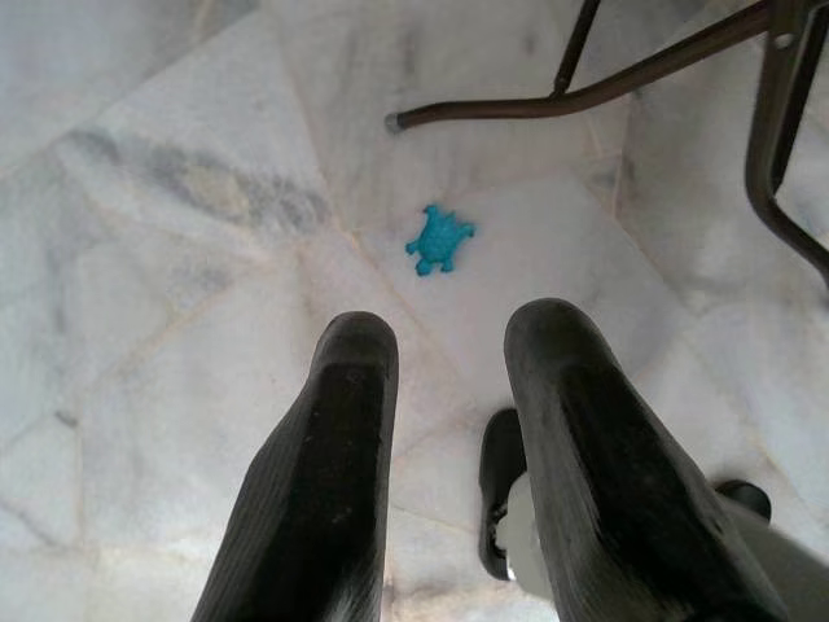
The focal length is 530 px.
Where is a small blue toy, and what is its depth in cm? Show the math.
Location: (442, 236)
Edge pixels: (418, 273), (454, 213)
Size in the image = sqrt((454 - 418)**2 + (273 - 213)**2) = 70 px
Real size ~ 9.0 cm
Depth = focal length * real size / size in the image = 530 * 9.0 / 70 = 68.1 cm
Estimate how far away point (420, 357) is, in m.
0.674
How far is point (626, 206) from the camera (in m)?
0.699
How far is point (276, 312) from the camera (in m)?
0.689
